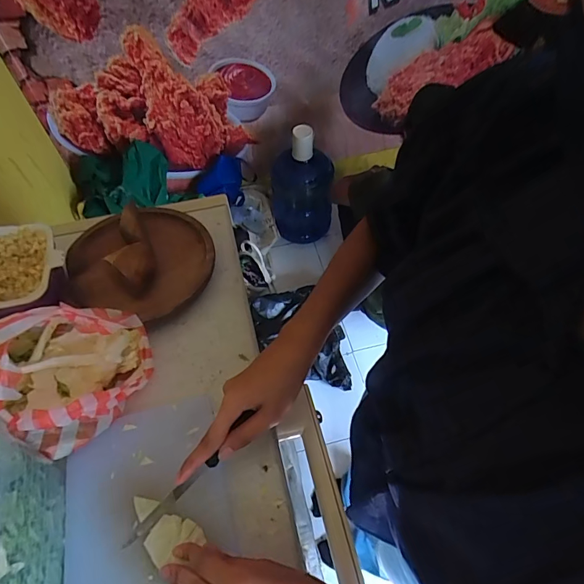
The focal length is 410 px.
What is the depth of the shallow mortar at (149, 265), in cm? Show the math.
Edges: (65, 265), (214, 265)
True span: about 19.1 cm
Apparent span = 214 - 65 = 149 px
Distance = focal length * true span / apparent span = 410 * 19.1 / 149 = 52.6 cm
